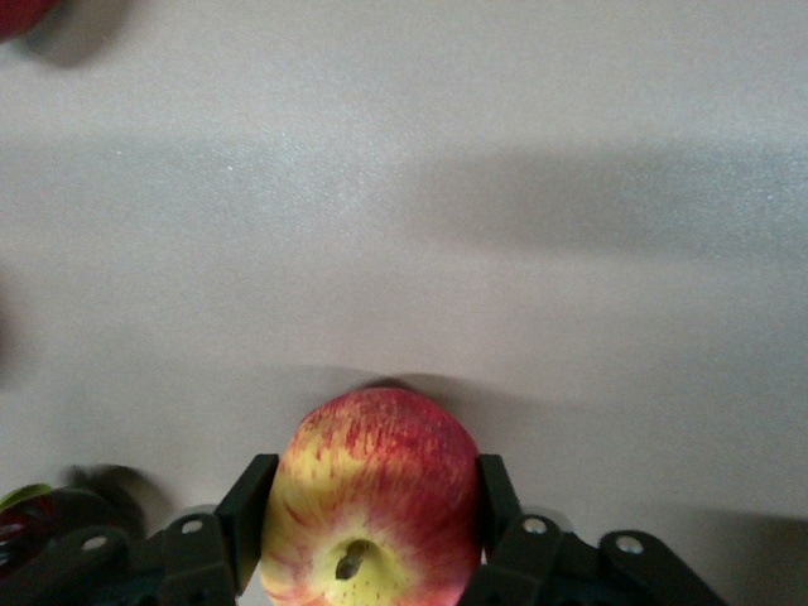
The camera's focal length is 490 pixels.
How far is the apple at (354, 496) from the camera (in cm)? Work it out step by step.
True size ≈ 5.7 cm
Opposite edges: (269, 496), (477, 496)
Size in pixels = 477 − 269 = 208 px
Depth = focal length × true size / size in pixels = 490 × 5.7 / 208 = 13.4 cm
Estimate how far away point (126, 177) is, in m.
0.178
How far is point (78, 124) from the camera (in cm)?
17.6
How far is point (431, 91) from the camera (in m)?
0.154
